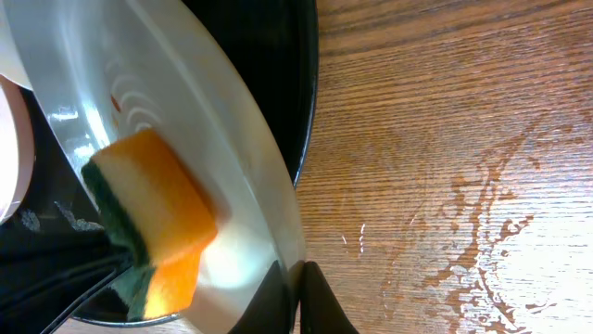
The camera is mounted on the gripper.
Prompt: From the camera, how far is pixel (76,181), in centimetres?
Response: Roughly 22 cm

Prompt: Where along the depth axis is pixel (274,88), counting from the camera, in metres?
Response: Roughly 0.16 m

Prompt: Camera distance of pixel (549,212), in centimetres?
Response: Roughly 14 cm

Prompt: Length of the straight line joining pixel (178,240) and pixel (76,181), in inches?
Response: Roughly 6 in

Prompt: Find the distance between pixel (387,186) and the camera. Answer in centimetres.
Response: Roughly 16 cm

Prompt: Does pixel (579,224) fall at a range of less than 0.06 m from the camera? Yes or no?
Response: No

